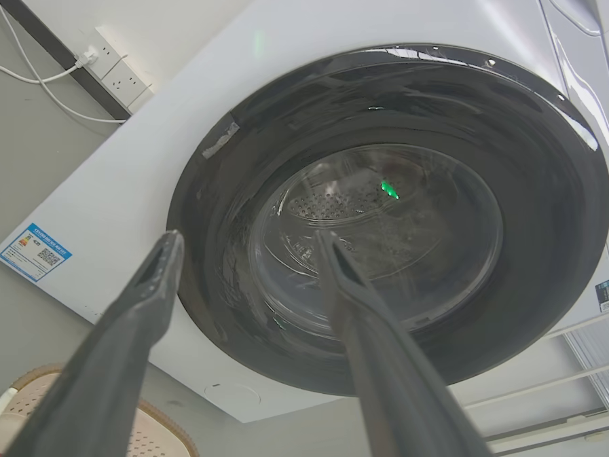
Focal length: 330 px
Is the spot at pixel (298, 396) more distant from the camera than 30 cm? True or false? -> true
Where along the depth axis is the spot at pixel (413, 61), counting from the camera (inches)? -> 11.1 in, roughly.
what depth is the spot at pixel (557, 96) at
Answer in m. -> That's 0.309 m.
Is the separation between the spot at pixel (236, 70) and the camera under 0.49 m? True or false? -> true
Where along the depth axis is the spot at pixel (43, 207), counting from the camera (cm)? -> 40.5 cm or so.
